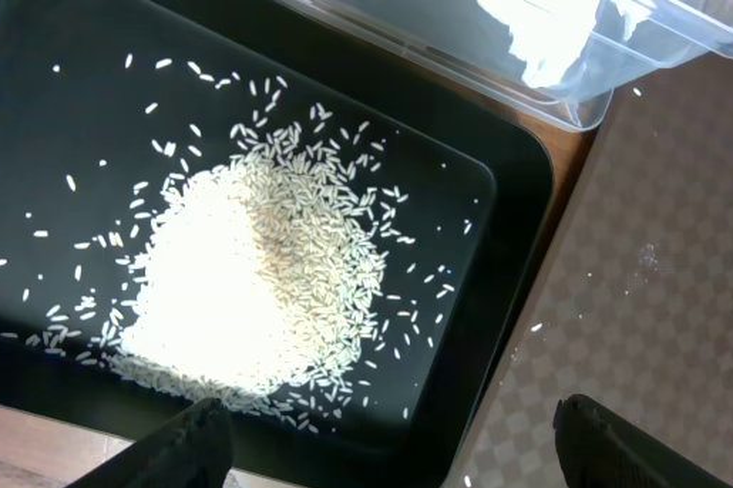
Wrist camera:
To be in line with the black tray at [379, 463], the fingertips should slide 0.005 m left.
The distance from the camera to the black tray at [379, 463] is 0.239 m.
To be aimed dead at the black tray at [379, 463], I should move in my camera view down.
